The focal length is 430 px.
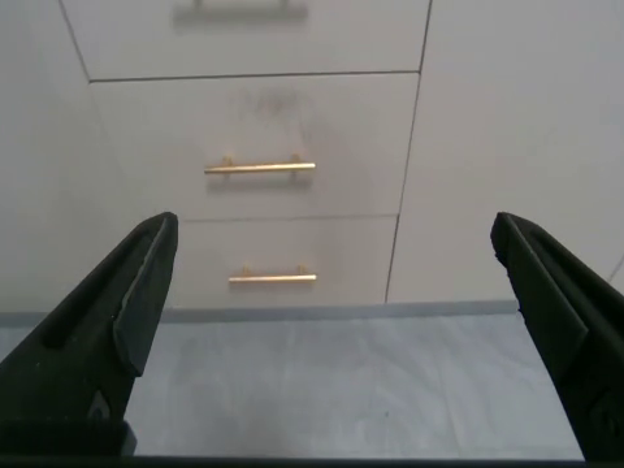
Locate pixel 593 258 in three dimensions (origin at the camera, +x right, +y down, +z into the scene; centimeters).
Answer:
(50.6, 4.3, 76.5)

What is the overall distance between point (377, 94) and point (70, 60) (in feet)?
1.174

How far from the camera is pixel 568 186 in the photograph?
0.643 metres

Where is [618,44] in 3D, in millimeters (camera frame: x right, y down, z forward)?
(355, -219, 492)

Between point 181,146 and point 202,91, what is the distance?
85mm

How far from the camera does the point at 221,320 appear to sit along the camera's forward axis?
0.890m

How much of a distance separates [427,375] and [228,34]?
65.5 cm

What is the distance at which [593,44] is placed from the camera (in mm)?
491

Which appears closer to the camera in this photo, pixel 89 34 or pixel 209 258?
pixel 89 34

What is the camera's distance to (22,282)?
2.453 feet

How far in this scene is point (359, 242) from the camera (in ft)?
2.296

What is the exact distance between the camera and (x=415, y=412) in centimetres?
73.7

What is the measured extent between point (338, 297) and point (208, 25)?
510 millimetres

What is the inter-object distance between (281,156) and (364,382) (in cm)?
44.9

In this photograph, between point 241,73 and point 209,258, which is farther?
point 209,258

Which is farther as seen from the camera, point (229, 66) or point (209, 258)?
point (209, 258)

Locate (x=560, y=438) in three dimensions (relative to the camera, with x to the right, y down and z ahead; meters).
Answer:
(0.410, 0.338, 0.700)

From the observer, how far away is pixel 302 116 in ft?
1.764

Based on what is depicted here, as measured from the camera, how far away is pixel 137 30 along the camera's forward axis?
457 millimetres

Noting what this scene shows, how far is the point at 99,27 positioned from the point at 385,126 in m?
0.351

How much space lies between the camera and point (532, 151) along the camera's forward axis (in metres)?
0.595
